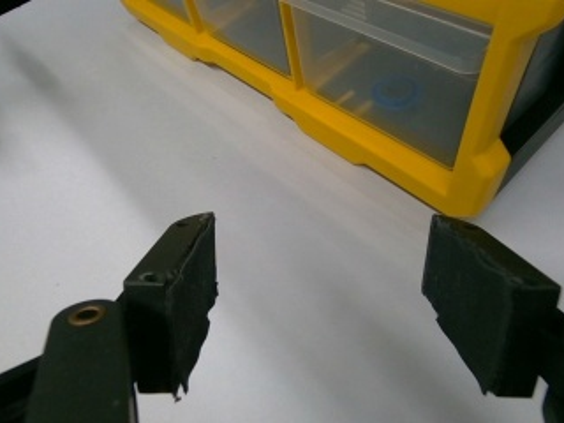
[request] Which is farther away in this picture, the surface at 510,358 or the surface at 482,208?
[reply] The surface at 482,208
[request] Which is farther away in this picture, the surface at 39,203 or the surface at 503,150?
[reply] The surface at 39,203
[request] Which is farther away in this picture, the surface at 80,124 or the surface at 325,32?
[reply] The surface at 80,124
[request] Find the distance between the surface at 351,148 and the camera. In meters, please. A rough figure will do.
[reply] 0.23 m
[request] Distance of the surface at 39,203 relative to the surface at 503,150? In meters, please. A rough figure will do.
[reply] 0.29 m
